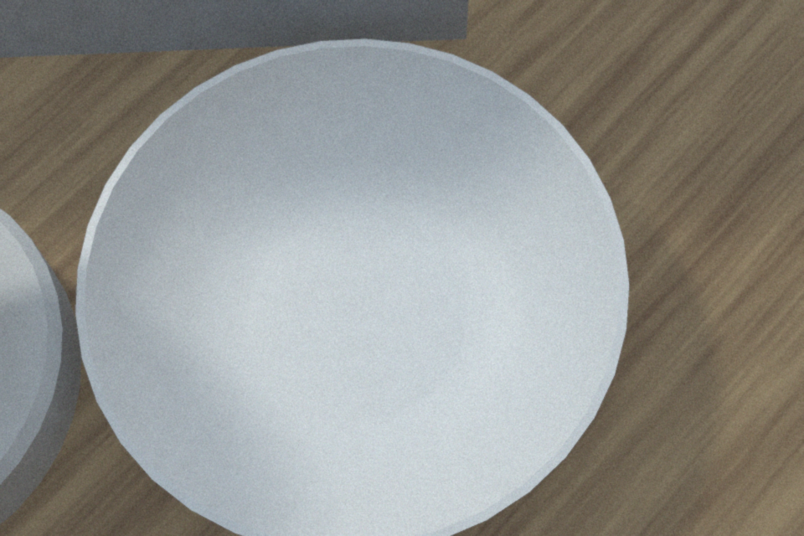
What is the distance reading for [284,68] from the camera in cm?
47.9

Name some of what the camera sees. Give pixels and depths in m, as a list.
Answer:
- bowl [352,294]: 0.480 m

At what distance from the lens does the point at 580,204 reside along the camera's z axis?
46.1 cm

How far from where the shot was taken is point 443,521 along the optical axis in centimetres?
41.6

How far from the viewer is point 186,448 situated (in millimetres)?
439

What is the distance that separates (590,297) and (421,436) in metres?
0.076

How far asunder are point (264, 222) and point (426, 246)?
6.1cm

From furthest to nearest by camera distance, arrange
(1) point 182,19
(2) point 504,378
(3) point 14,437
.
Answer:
(1) point 182,19 → (2) point 504,378 → (3) point 14,437

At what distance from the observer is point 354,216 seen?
0.492 meters

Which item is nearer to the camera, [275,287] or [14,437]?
[14,437]

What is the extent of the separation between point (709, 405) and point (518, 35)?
0.544 feet

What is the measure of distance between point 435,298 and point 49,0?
0.595 feet

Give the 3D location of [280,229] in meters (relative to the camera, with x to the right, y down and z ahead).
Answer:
(-0.045, -0.015, 0.490)

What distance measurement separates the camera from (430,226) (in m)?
0.489

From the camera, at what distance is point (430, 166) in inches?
19.34

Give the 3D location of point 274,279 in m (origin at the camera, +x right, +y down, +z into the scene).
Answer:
(-0.047, 0.004, 0.482)

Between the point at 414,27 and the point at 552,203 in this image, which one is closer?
the point at 552,203

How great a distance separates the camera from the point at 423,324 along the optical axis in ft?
1.558
